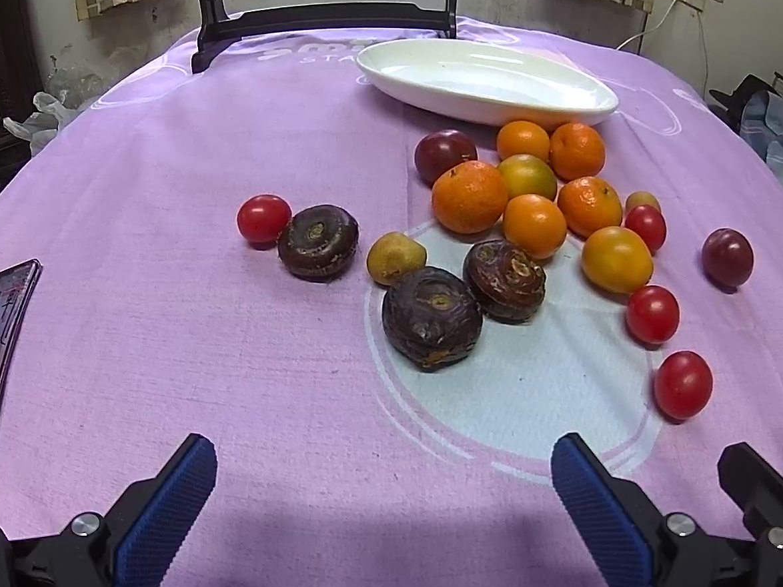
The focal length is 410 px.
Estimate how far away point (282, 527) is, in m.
0.134
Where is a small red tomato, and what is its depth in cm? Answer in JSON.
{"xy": [683, 383], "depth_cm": 14.5}
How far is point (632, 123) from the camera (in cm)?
33.7
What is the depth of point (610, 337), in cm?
18.7
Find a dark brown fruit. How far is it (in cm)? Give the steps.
Location: (431, 317)
Edge pixels: (396, 282), (467, 353)
Span in pixels = √((467 - 396)² + (353 - 282)²) = 100 px
True span ≈ 4.4 cm
Distance = focal length × true span / span in pixels = 410 × 4.4 / 100 = 18.0 cm
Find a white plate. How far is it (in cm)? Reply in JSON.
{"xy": [475, 82], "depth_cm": 37.5}
